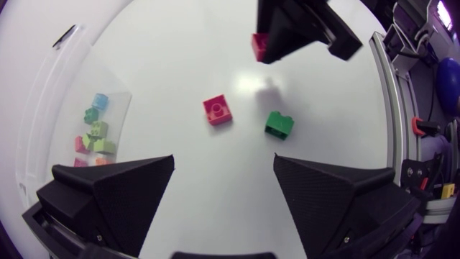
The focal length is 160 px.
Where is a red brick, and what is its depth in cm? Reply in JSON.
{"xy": [218, 111], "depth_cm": 21.5}
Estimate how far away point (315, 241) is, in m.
0.05
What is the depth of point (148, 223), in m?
0.07
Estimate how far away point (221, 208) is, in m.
0.19
